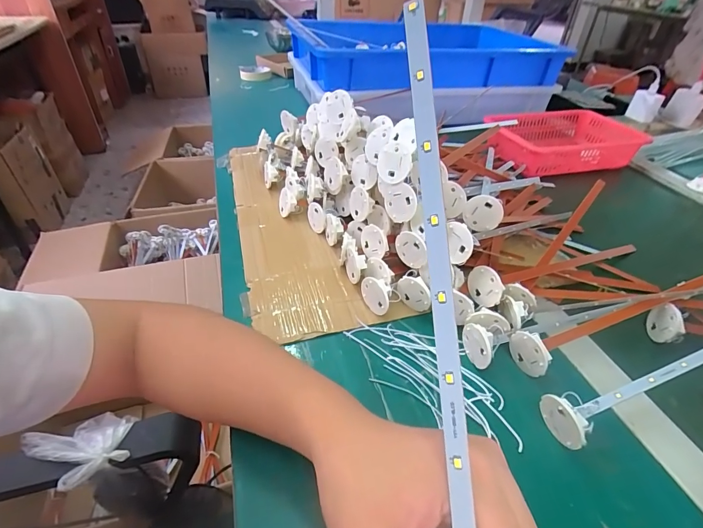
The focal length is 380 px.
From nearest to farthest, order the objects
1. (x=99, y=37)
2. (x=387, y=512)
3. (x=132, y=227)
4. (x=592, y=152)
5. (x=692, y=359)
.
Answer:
(x=387, y=512) < (x=692, y=359) < (x=592, y=152) < (x=132, y=227) < (x=99, y=37)

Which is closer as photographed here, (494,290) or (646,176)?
(494,290)

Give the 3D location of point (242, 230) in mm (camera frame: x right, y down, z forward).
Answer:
(-143, -44, 496)

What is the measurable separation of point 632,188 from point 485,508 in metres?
0.749

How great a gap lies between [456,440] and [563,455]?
183 millimetres

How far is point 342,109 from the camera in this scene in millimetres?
451

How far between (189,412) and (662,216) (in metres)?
0.828

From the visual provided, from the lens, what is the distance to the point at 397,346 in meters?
0.353

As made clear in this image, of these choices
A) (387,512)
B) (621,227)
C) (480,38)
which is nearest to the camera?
(387,512)

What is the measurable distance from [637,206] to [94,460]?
920mm

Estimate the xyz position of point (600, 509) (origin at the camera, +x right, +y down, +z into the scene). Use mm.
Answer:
(167, 164, 254)

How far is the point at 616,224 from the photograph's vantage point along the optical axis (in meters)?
0.736

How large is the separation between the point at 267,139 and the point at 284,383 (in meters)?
0.421

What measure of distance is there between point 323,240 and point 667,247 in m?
0.671

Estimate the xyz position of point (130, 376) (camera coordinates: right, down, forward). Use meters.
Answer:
(-0.169, 0.086, 0.290)

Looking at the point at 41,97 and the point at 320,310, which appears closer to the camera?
the point at 320,310

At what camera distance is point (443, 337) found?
16.1 centimetres

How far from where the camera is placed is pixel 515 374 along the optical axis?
0.330 m

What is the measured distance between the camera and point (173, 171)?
1.464 m

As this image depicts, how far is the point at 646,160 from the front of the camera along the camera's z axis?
2.250 ft

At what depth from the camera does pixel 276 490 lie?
25.9cm

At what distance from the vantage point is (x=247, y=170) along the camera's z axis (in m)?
0.600

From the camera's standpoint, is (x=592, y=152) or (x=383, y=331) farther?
(x=592, y=152)
